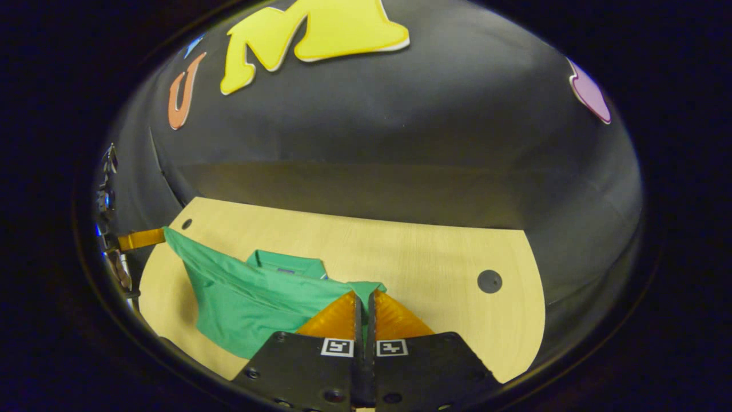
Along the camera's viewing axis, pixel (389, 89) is 16.4 cm out.
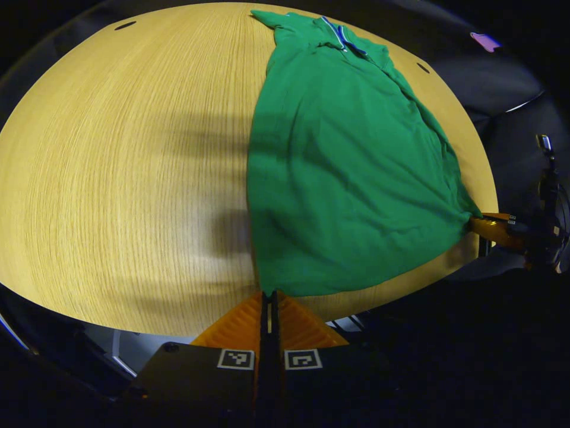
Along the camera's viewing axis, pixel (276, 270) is 14.9 cm out.
